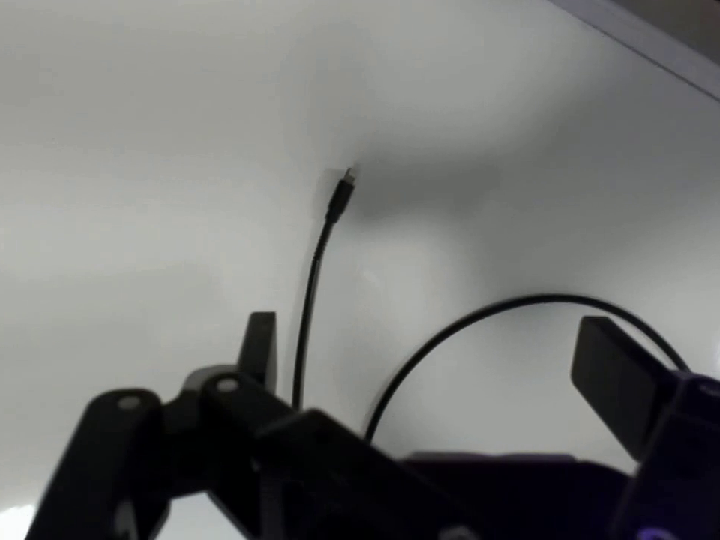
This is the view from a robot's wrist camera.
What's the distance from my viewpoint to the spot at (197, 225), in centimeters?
25.1 cm.
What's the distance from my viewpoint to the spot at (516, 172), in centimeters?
27.4 cm.
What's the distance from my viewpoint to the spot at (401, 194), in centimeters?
26.5 cm.
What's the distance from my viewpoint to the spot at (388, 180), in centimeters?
26.5 cm.
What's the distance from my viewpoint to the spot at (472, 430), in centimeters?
26.8 cm.
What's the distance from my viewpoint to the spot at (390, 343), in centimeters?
26.3 cm.
